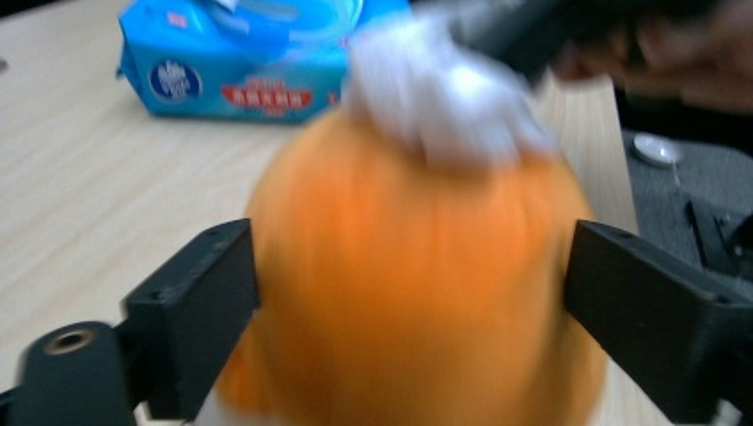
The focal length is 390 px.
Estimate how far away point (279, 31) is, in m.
0.262
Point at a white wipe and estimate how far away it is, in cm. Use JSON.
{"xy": [437, 96], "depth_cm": 8.3}
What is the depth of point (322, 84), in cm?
25.2
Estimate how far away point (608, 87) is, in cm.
35.6
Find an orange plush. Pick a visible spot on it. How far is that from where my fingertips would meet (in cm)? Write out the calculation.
Where the fingertips would meet: at (411, 235), depth ≈ 11.2 cm
Orange plush: at (414, 332), depth ≈ 8.0 cm
Forward = object depth - fingertip depth = 8.0 - 11.2 = -3.2 cm
Right of the fingertips ≈ -0.2 cm
Down from the fingertips ≈ 1.8 cm
Straight-line distance = √(forward² + right² + down²) = √((-3.2)² + (-0.2)² + 1.8²) = 3.7 cm
